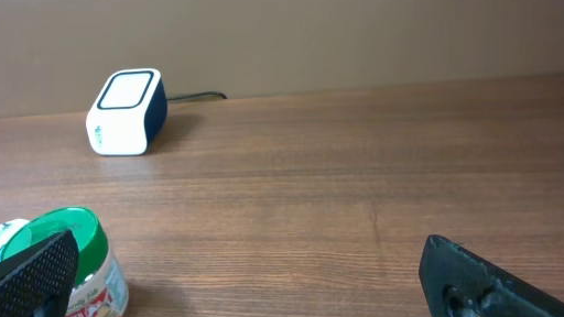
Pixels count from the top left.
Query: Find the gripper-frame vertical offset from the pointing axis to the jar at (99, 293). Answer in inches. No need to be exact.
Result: 5 in down.
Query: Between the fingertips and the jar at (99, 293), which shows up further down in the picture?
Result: The jar at (99, 293).
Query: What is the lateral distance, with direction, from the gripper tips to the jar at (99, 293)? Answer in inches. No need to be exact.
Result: 4 in to the left.
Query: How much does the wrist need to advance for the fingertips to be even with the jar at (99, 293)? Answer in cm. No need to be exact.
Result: 10 cm.
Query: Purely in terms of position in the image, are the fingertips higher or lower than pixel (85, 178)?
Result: Lower.
